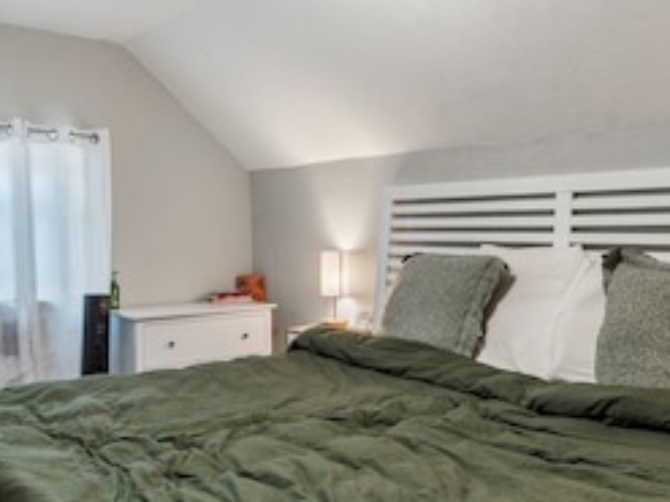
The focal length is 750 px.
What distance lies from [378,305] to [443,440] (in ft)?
5.94

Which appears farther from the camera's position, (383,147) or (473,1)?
(383,147)

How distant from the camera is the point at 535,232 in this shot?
126 inches

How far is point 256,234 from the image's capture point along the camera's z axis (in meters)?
4.75

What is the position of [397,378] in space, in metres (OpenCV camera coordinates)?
(0.21, 0.44, 2.71)

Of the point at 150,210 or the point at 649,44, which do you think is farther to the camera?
the point at 150,210

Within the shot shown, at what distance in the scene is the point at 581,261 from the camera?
2853 millimetres

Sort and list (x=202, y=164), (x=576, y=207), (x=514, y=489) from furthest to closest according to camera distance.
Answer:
(x=202, y=164)
(x=576, y=207)
(x=514, y=489)

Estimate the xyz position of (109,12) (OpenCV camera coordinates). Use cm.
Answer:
(-108, -115, 350)

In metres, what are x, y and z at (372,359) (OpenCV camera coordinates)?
(0.13, 0.39, 2.81)

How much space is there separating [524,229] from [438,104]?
657 mm

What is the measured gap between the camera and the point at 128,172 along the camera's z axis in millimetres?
4155

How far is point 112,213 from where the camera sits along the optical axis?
4075mm

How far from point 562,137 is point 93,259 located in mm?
2381

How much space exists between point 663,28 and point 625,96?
37 cm

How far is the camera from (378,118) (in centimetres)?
362

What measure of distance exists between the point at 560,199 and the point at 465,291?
1.87 feet

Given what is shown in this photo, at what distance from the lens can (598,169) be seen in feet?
9.96

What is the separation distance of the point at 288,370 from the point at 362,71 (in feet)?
4.57

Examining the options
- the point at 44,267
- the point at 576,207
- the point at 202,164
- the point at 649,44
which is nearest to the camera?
the point at 649,44

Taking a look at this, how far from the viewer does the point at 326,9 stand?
121 inches

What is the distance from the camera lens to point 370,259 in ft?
13.2
